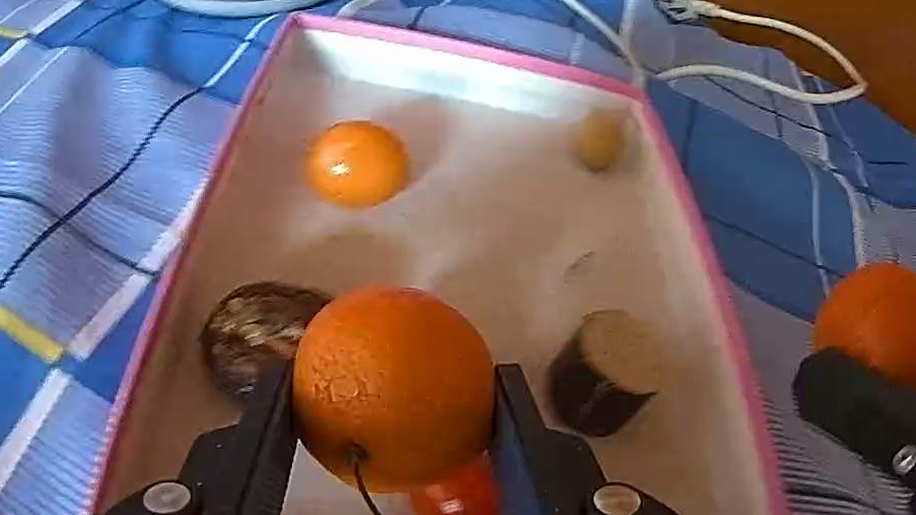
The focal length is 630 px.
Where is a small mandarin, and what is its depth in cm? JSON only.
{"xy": [357, 165], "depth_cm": 22.8}
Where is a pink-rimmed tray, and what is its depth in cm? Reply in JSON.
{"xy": [495, 218], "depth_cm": 25.7}
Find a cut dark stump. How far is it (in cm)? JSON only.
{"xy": [607, 372], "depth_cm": 17.6}
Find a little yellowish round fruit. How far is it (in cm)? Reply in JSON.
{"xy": [600, 139], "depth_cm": 28.6}
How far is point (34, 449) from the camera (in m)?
0.15
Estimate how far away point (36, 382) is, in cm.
16.6
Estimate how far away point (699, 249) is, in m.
0.23
